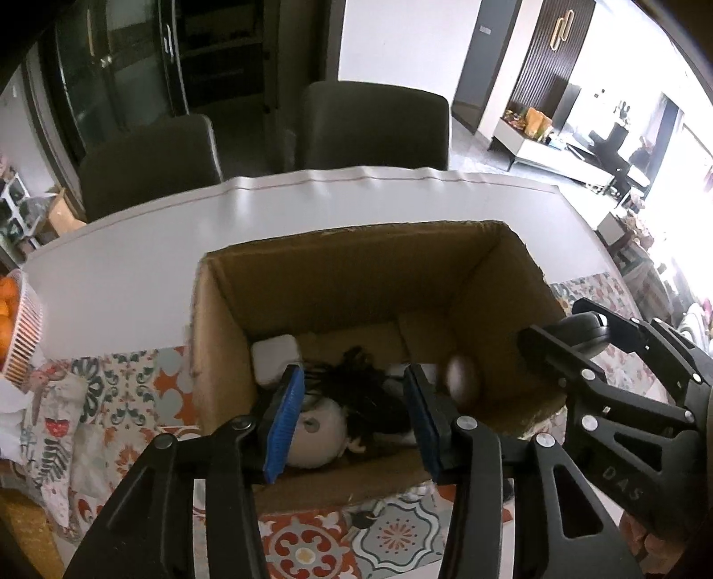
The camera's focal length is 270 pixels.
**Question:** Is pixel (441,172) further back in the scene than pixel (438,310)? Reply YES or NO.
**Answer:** YES

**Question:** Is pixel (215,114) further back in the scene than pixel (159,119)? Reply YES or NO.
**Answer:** YES

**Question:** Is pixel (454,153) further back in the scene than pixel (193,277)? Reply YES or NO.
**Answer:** YES

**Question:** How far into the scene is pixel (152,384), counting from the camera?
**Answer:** ~9.5 inches

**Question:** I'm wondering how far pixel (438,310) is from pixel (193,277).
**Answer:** ~12.3 inches

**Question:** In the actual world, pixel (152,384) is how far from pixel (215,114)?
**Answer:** ~113.5 inches

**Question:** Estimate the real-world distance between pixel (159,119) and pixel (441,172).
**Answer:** ~53.2 inches

